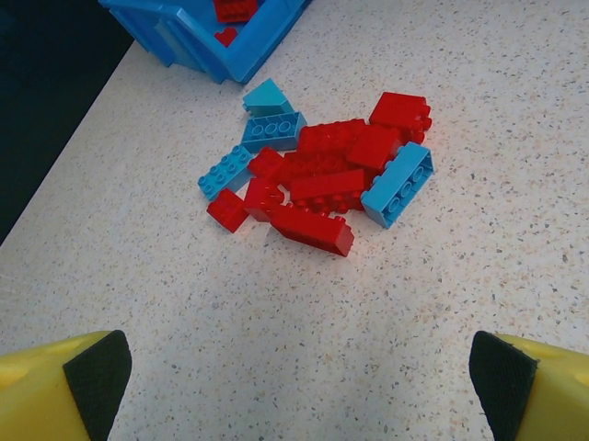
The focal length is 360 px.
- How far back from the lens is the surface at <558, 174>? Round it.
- Depth: 26 centimetres.
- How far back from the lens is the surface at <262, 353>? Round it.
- Depth: 29 centimetres.
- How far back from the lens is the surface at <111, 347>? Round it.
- Depth: 9 centimetres.
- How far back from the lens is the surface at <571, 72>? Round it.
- Depth: 28 centimetres.
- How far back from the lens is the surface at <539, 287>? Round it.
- Depth: 23 centimetres.
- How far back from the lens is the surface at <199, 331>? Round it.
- Depth: 32 centimetres.
